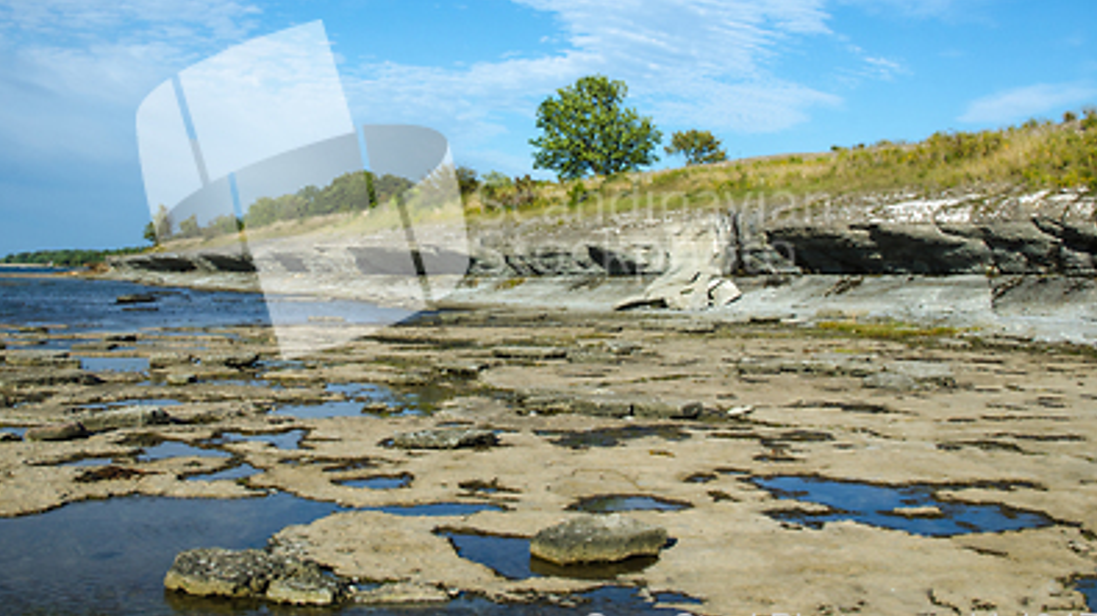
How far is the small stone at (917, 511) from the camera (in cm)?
537.5
